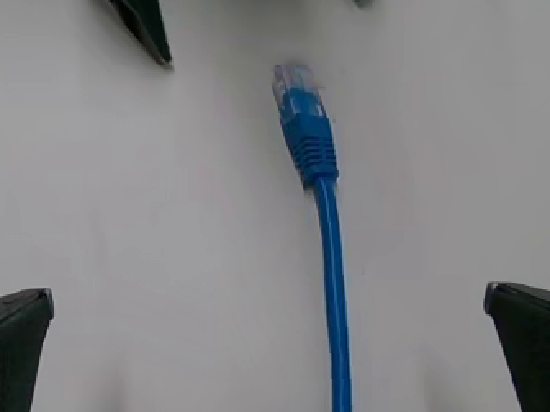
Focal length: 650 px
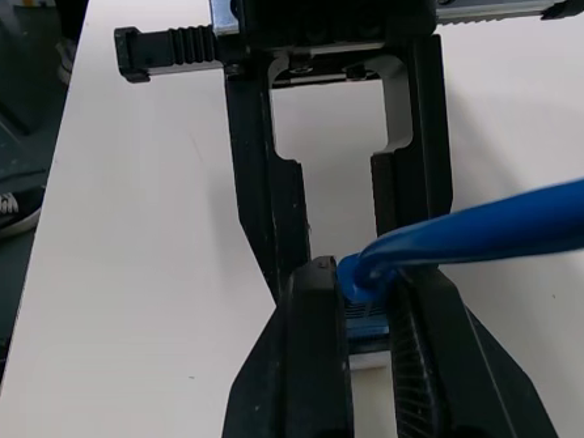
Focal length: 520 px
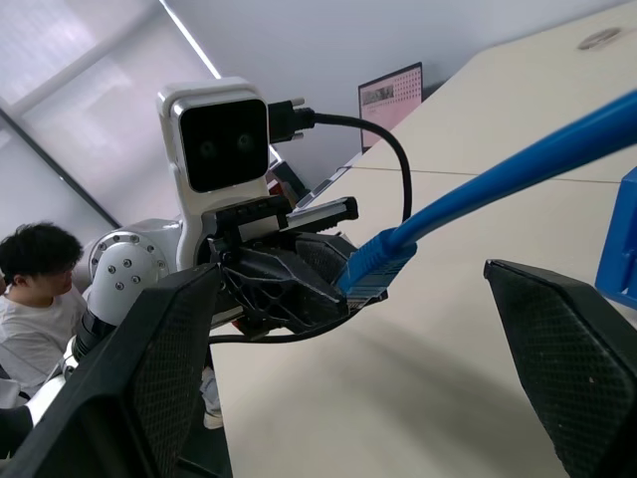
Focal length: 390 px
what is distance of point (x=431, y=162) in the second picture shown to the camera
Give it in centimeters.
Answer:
12.1cm
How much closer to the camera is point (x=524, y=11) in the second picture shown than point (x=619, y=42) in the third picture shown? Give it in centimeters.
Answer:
34.8cm
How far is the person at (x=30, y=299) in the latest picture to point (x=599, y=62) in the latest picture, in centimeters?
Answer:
130.3cm
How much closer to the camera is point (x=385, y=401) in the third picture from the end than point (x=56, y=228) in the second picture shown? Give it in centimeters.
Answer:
4.9cm
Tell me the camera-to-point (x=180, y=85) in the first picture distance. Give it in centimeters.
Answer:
20.3cm
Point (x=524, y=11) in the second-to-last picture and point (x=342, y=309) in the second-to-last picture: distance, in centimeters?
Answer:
9.4cm
